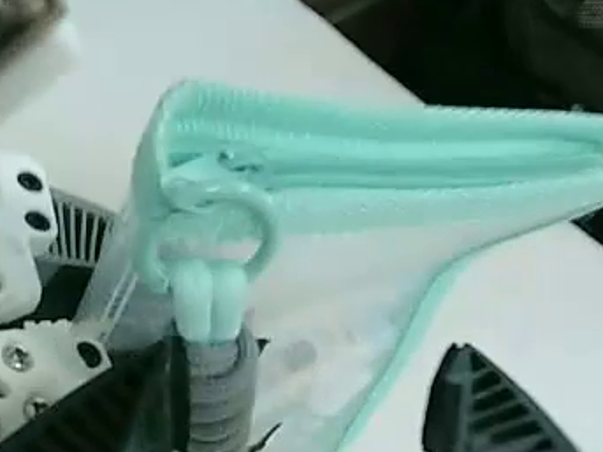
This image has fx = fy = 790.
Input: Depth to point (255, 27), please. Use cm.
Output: I'd say 47.9 cm.
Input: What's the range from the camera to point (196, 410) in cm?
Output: It's 13.7 cm away.
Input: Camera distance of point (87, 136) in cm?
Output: That's 38.3 cm.
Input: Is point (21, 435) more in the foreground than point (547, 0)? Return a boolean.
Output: True
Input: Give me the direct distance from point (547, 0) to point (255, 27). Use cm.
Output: Best guess: 37.8 cm.
